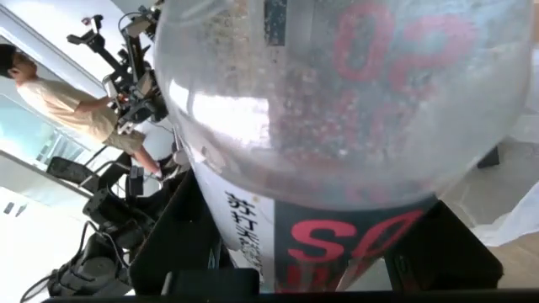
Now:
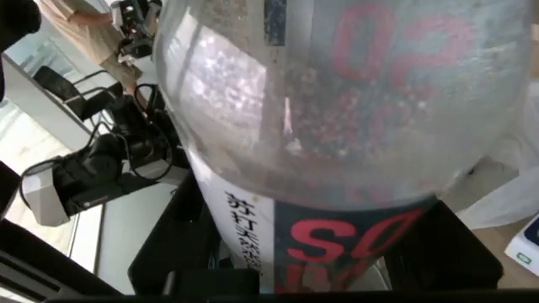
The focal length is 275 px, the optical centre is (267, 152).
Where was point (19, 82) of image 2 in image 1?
[35, 179]
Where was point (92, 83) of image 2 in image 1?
[102, 158]
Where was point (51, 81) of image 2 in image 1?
[64, 169]
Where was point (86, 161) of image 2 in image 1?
[80, 268]
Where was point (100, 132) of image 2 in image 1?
[87, 234]
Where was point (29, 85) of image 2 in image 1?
[43, 180]
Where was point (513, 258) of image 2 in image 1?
out of view
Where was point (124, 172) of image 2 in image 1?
[121, 269]
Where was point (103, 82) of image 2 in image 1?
[111, 156]
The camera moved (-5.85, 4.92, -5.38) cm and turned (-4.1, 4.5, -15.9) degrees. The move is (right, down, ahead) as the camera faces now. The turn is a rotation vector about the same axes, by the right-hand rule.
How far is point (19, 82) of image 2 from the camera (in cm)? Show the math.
Same point in image 1: (35, 179)
Lens distortion: small
With the camera's turn undone = (35, 179) rotated by (4.1, -4.5, 15.9) degrees = (-1, 88)
Shift in x = -1 − 19 = -20 px
Pixels from centre = -1 − 267 = -268 px
Depth = (focal length × move right − pixels from centre × move ahead) / shift = (275 × (-5.85) − (-268) × (-5.38)) / (-20) = (-1608.75 − 1441.84) / (-20) = -3050.59 / (-20) = 152.5 cm
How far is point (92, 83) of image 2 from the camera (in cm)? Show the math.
Same point in image 1: (102, 158)
Lens distortion: small
With the camera's turn undone = (102, 158) rotated by (4.1, -4.5, 15.9) degrees = (78, 87)
Shift in x = 78 − 92 = -14 px
Pixels from centre = 78 − 267 = -189 px
Depth = (focal length × move right − pixels from centre × move ahead) / shift = (275 × (-5.85) − (-189) × (-5.38)) / (-14) = (-1608.75 − 1016.82) / (-14) = -2625.57 / (-14) = 187.5 cm
